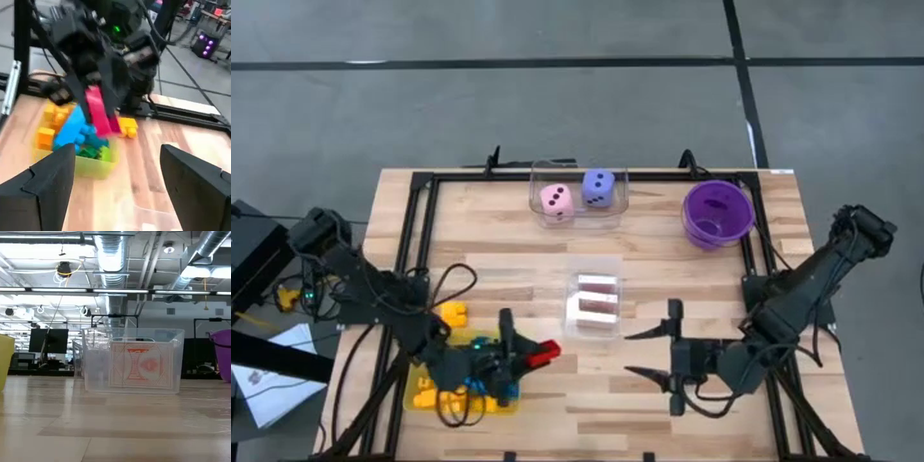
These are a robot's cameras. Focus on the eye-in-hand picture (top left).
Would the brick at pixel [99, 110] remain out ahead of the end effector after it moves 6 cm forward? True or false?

True

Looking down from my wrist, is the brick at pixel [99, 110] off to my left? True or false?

True

